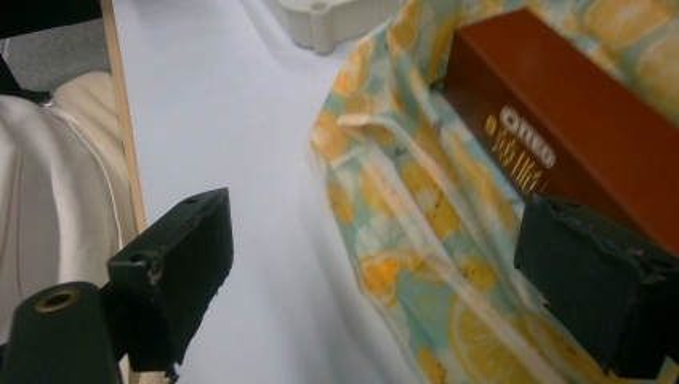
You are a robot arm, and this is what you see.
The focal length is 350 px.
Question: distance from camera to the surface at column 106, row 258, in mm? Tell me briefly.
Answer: Looks like 225 millimeters.

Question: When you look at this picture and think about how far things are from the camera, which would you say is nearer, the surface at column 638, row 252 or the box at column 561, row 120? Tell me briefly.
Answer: The surface at column 638, row 252 is nearer the lens.

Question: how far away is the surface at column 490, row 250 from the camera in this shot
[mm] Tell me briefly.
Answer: The surface at column 490, row 250 sits about 159 millimeters away.

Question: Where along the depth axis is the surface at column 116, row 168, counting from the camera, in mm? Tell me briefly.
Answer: It's roughly 273 millimeters from the lens.

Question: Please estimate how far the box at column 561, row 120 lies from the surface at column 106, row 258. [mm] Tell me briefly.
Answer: I get 273 millimeters.

